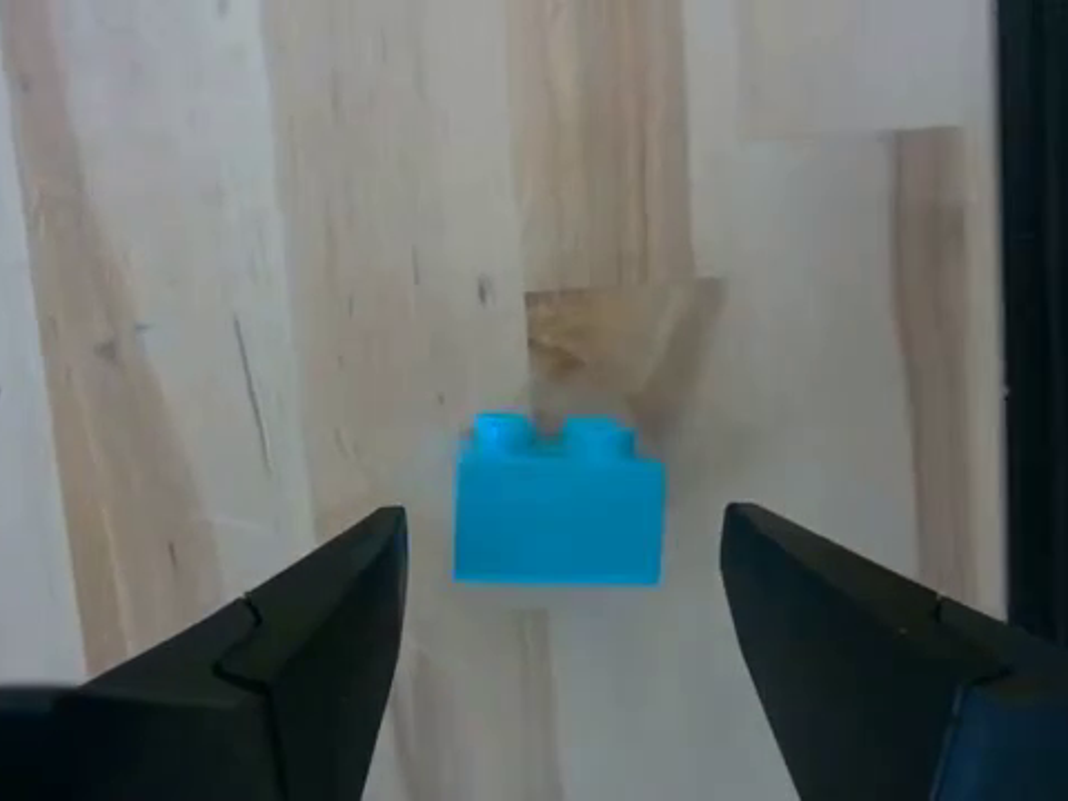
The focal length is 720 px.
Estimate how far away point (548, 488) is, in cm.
11.4
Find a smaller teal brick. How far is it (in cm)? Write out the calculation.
Pixel: (557, 497)
Edge pixels: (458, 496), (662, 504)
Span in pixels = √((662 − 458)² + (504 − 496)²) = 204 px
Actual span ≈ 3.3 cm
Distance = focal length × actual span / span in pixels = 720 × 3.3 / 204 = 11.6 cm
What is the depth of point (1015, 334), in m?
0.149
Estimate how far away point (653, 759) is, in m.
0.151
